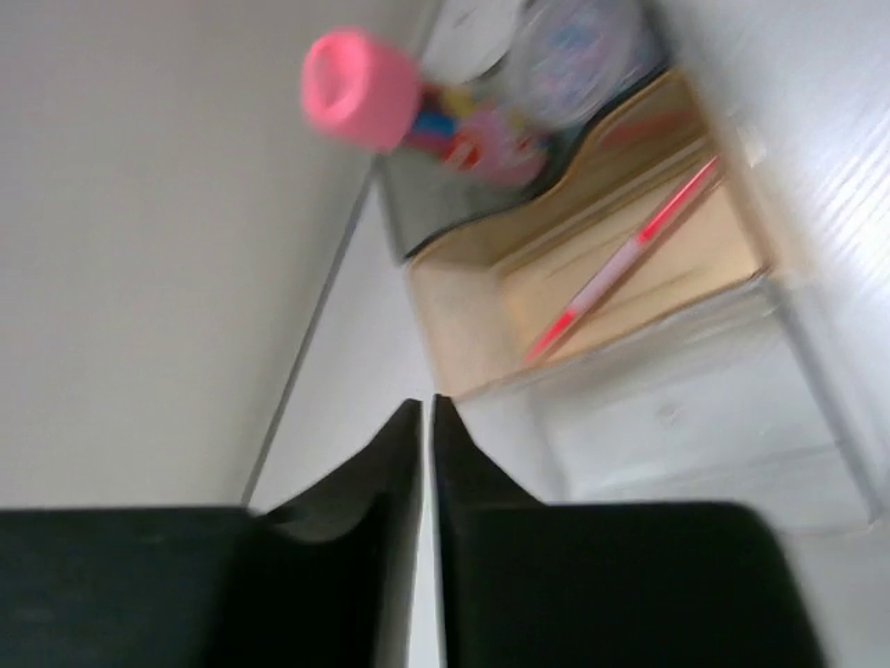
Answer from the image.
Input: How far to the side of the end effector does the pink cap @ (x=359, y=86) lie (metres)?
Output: 0.03 m to the left, roughly.
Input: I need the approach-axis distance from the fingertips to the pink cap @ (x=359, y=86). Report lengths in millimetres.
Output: 132 mm more.
